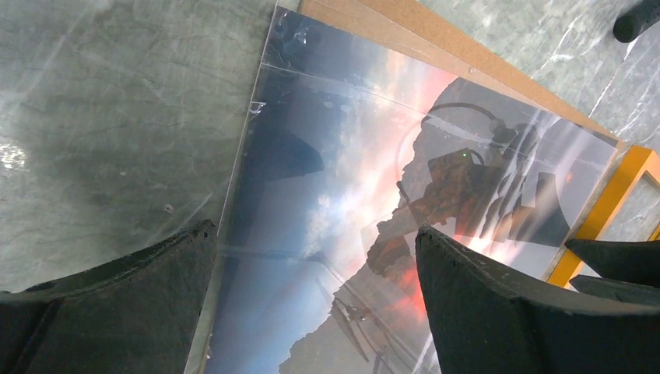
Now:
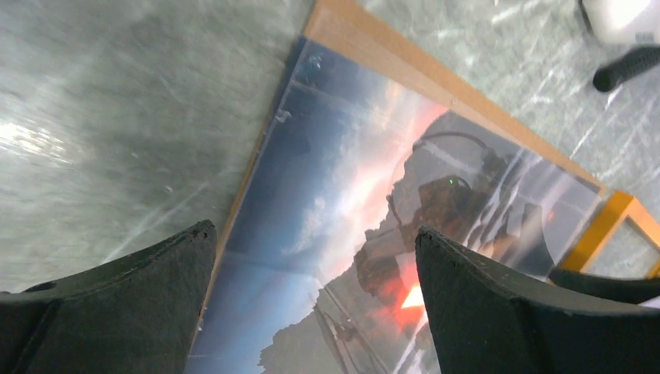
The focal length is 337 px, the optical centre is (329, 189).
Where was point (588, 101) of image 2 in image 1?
[608, 53]
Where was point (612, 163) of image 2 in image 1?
[629, 117]
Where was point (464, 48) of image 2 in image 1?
[481, 7]
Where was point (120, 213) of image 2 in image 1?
[116, 242]
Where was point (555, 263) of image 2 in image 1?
[571, 229]
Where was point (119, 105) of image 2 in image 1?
[96, 117]
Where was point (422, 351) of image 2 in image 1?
hidden
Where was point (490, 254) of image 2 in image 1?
[509, 227]
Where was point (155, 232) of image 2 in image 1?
hidden
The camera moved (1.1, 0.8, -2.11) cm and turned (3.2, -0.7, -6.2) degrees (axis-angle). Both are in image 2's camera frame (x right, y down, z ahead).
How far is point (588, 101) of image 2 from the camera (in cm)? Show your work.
Match in image 1: (608, 53)
Lens distortion: small
With the camera's turn undone = (608, 53) rotated by (-3.2, 0.7, 6.2) degrees = (622, 104)
Disparity in x = 622 − 588 = 34 px
Pixels from centre = 622 − 329 = 293 px
Depth = (focal length × move right − pixels from centre × move ahead) ÷ disparity = (337 × 1.1 − 293 × (-2.11)) ÷ 34 = (370.7 − (-618.23)) ÷ 34 = 988.93 ÷ 34 = 29.1 cm
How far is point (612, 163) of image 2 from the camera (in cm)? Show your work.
Match in image 1: (629, 117)
Lens distortion: small
With the camera's turn undone = (629, 117) rotated by (-3.2, 0.7, 6.2) degrees = (639, 169)
Disparity in x = 639 − 612 = 27 px
Pixels from centre = 639 − 329 = 310 px
Depth = (focal length × move right − pixels from centre × move ahead) ÷ disparity = (337 × 1.1 − 310 × (-2.11)) ÷ 27 = (370.7 − (-654.1)) ÷ 27 = 1024.8 ÷ 27 = 38.0 cm
